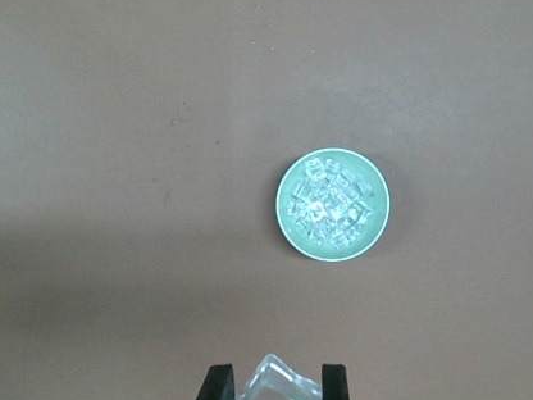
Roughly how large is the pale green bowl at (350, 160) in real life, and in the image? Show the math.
Physical size ~ 13.8 cm
Opposite edges: (292, 245), (373, 164)
Size in pixels = sqrt((373 - 292)**2 + (245 - 164)**2) = 115 px
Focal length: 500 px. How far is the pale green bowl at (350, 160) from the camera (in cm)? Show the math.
Depth = focal length * physical size / size in pixels = 500 * 13.8 / 115 = 60.0 cm
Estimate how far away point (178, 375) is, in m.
0.66
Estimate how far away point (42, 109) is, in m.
0.61
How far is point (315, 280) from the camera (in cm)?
65.0
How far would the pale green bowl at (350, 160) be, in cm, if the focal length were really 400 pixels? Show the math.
Depth = focal length * physical size / size in pixels = 400 * 13.8 / 115 = 48.0 cm
